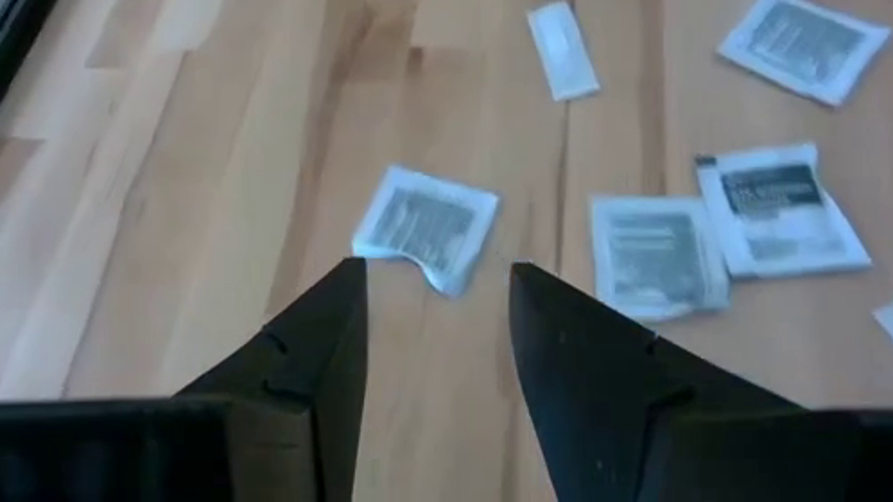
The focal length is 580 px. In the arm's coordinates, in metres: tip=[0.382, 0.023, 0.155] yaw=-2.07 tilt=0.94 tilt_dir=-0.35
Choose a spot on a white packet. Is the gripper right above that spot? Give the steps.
White packet: pixel (786, 233)
Going straight down, the gripper lands at: (491, 426)
Offset right in the picture ~ 0.126 m
Offset up in the picture ~ 0.065 m
Picture right, in the arm's axes = (cos(yaw), sin(yaw)) = (cos(-2.07), sin(-2.07)) = (-0.479, -0.878)
Picture up, in the arm's axes = (-sin(yaw), cos(yaw)) = (0.878, -0.479)
Move = offset right * picture right + offset up * picture up = 0.126 * (-0.479, -0.878) + 0.065 * (0.878, -0.479) = (-0.003, -0.142) m
Goal = tip + move = (0.382, 0.023) + (-0.003, -0.142) = (0.379, -0.119) m
Distance to move = sqrt((-0.003)**2 + (-0.142)**2) = 0.142 m
Lined up (within 0.02 m)? 0.142 >= 0.02, so no
